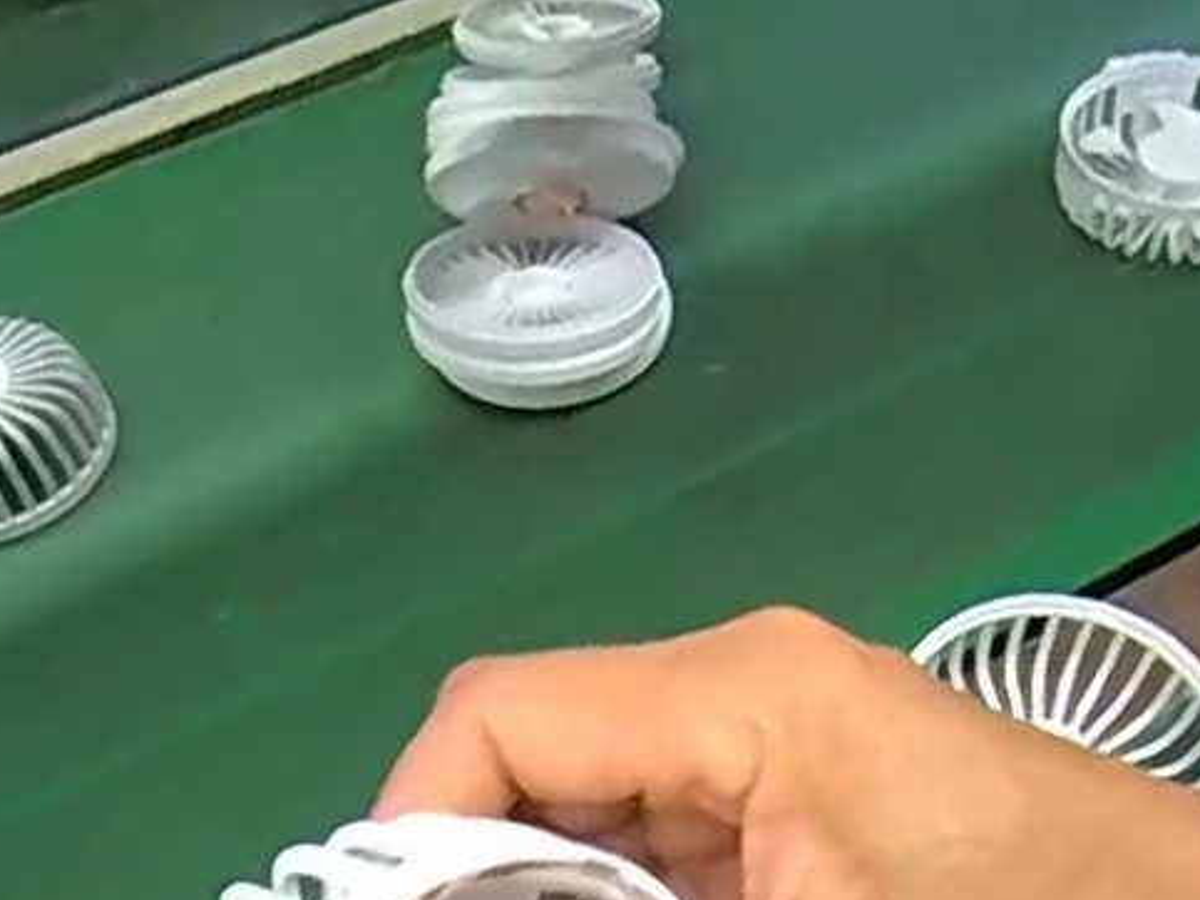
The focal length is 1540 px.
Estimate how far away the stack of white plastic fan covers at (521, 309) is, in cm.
55.6
